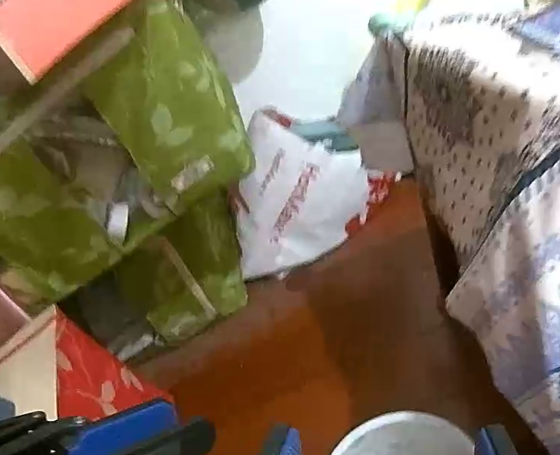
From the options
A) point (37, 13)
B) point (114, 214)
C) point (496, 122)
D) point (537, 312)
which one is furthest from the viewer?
point (114, 214)

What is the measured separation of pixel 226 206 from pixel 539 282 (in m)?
0.73

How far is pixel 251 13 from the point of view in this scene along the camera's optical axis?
93.0cm

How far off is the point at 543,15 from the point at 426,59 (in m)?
0.13

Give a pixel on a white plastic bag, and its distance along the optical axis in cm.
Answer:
[298, 194], 86.8 cm

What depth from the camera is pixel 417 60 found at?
39.8 cm

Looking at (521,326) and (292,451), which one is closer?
(292,451)

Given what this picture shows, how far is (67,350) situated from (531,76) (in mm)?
631

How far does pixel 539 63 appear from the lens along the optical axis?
11.77 inches

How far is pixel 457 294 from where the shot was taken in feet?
1.14

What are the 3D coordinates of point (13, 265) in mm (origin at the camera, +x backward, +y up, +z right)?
(-623, -34, -405)

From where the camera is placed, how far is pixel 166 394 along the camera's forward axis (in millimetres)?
831

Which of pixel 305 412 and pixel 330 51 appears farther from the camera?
pixel 330 51

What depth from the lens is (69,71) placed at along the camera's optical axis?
1.592 feet

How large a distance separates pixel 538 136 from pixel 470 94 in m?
0.09

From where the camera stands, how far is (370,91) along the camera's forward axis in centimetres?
50.4

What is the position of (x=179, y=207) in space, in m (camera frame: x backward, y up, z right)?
(-0.644, 0.031, -0.139)

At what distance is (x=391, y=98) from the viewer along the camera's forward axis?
495 millimetres
